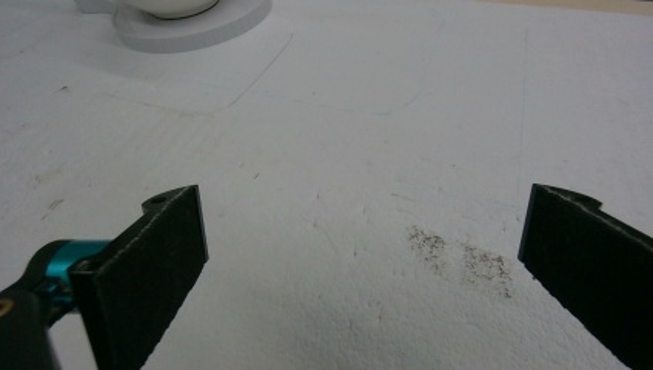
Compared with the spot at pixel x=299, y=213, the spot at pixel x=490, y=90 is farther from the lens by 5 cm.
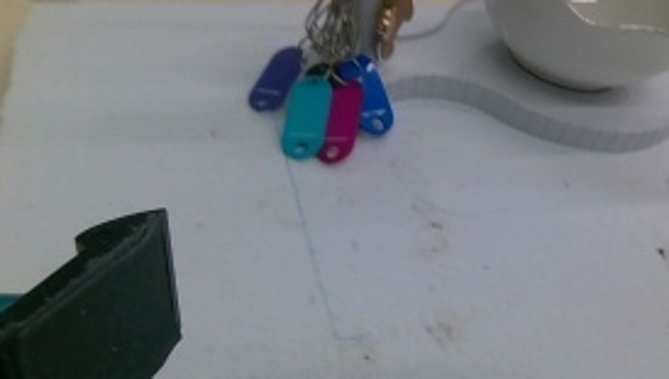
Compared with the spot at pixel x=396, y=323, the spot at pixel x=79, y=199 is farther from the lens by 3 cm.
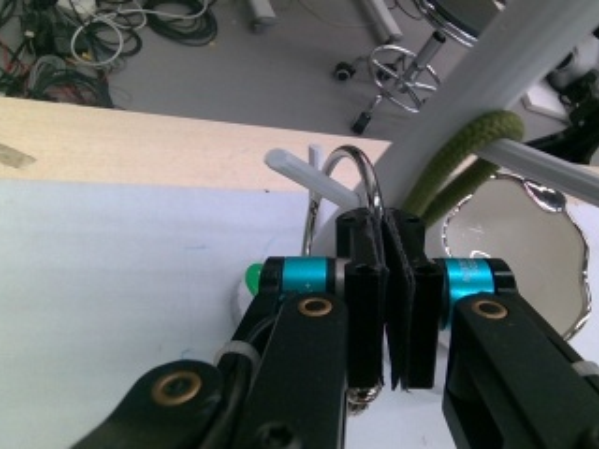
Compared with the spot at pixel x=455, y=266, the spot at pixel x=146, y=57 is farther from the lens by 113 cm.
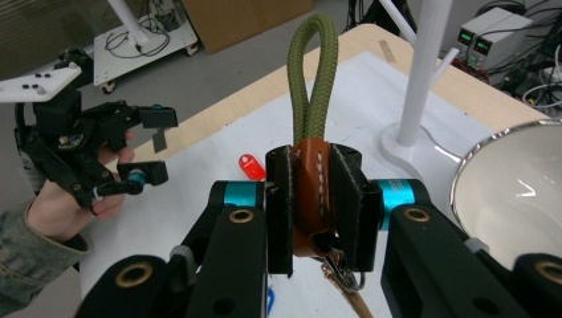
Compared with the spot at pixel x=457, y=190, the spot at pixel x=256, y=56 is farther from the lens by 140 cm.
